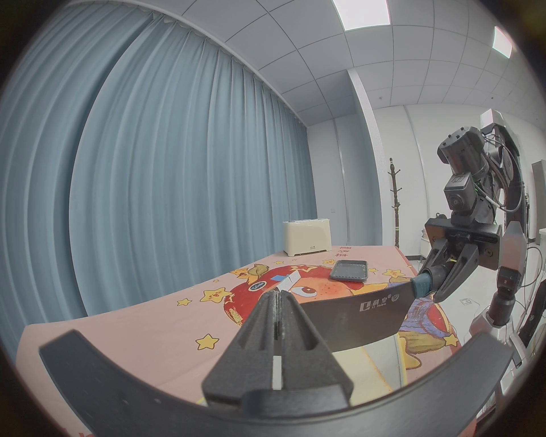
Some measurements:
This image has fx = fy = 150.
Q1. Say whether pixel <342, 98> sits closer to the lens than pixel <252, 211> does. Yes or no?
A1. no

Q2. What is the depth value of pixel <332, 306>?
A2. About 0.1 meters from the camera.

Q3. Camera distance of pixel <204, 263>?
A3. The depth is 0.9 meters.

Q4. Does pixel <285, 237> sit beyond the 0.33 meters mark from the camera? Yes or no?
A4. yes

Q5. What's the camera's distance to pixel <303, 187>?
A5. Its depth is about 2.5 meters.

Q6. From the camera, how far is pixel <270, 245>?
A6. Estimated at 1.6 meters.

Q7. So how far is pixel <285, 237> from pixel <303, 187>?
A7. roughly 1.9 meters

